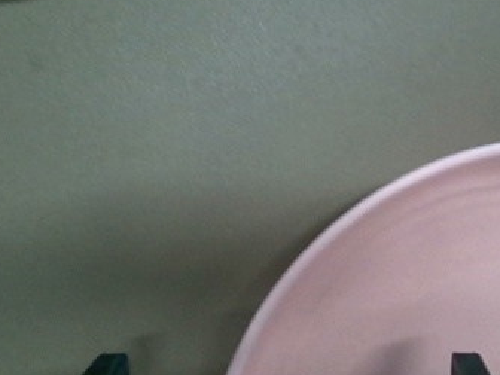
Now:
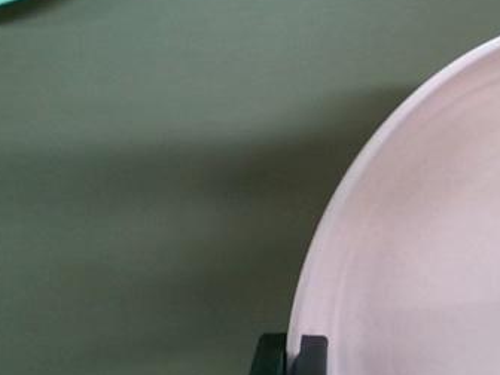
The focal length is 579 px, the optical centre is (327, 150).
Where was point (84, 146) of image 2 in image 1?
[246, 151]
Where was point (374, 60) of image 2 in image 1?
out of view
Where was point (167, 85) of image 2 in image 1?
[355, 36]
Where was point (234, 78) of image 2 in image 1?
[448, 10]
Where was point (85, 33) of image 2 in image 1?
out of view
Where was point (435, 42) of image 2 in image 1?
out of view
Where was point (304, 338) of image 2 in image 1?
on the gripper
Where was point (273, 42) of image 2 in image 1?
out of view
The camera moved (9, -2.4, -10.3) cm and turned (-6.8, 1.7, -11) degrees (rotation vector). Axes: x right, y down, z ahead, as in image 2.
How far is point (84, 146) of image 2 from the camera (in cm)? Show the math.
Match in image 1: (246, 151)
Lens distortion: small
With the camera's turn undone = (246, 151) rotated by (6.8, -1.7, 11) degrees = (236, 65)
Shift in x = 236 - 84 = 152 px
Pixels from centre = 236 - 327 = -91 px
Depth = (focal length × move right - pixels from centre × move ahead) / shift = (579 × 9 - (-91) × (-10.3)) / 152 = (5211 - 937.3) / 152 = 4273.7 / 152 = 28.1 cm
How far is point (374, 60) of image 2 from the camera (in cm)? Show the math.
Match in image 1: out of view, so can't triangulate
Depth by eye ≈ 29.7 cm
